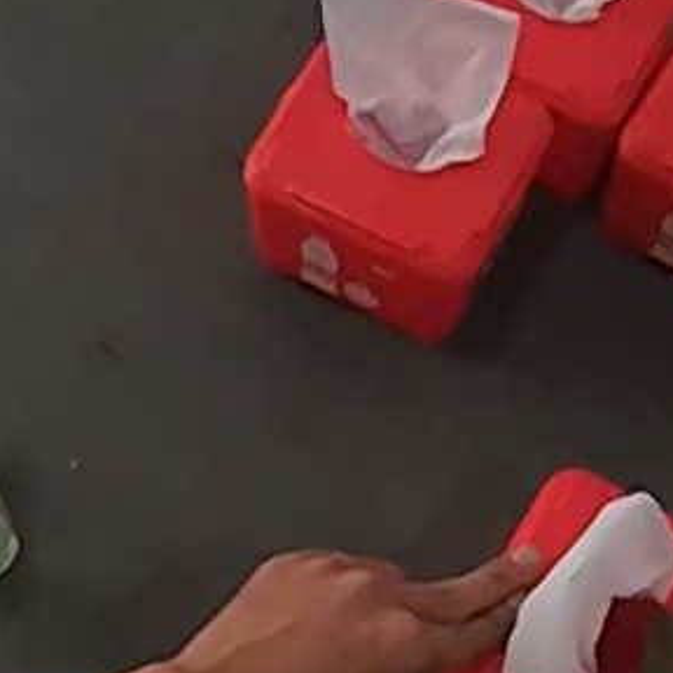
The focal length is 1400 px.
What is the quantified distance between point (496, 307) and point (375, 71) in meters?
0.15

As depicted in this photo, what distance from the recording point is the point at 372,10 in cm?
69.2

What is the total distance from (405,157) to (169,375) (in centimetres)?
16.8

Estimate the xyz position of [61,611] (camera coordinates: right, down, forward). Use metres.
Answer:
(-0.134, 0.134, 0.680)

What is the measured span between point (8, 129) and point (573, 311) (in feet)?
1.13

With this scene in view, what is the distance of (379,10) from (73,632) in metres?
0.33

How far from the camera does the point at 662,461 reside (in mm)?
735

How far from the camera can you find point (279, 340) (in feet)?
2.47

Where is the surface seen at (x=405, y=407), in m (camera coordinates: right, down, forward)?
(0.037, 0.038, 0.742)

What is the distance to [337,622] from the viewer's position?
20.88 inches

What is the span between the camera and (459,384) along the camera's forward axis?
0.75 metres

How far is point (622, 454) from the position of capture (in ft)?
2.42

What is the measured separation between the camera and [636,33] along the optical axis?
29.09 inches

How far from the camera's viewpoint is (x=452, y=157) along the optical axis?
70.1 centimetres

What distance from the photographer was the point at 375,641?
0.53m

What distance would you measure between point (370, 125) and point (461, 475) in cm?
18.4

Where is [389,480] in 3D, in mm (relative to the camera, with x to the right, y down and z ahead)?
(27, 75, 724)

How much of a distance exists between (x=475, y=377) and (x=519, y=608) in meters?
0.19
